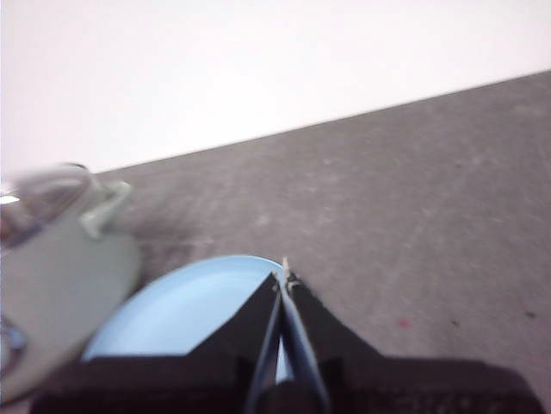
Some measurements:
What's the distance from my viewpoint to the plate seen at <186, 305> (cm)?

39.0 centimeters

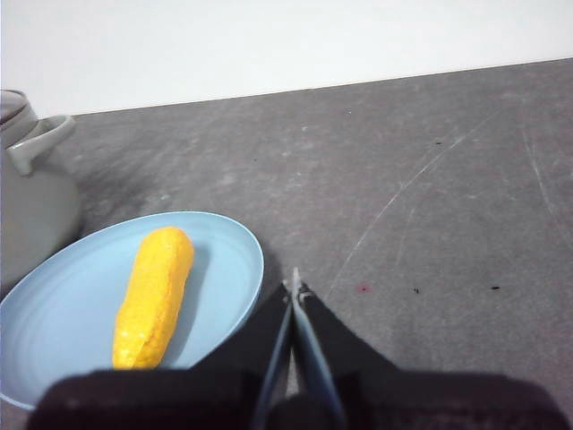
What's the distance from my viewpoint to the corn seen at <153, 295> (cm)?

27.0 centimeters

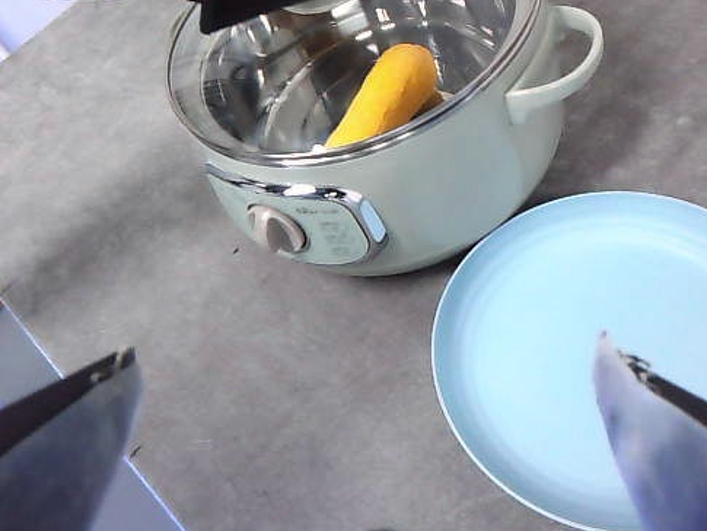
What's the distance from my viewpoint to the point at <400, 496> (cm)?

37.4 centimeters

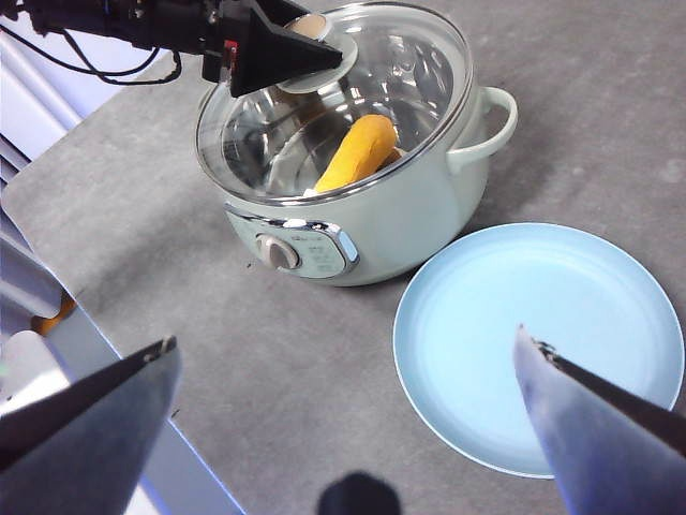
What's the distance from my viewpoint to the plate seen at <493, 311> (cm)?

39.7 centimeters

